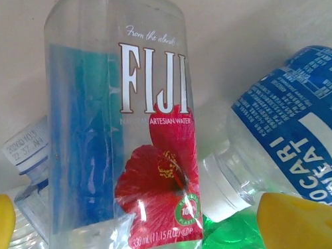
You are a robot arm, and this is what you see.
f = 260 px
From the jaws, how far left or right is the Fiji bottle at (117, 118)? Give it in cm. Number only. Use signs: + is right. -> -0.6
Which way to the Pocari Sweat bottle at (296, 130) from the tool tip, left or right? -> right
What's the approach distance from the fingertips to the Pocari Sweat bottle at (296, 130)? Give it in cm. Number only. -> 1.5
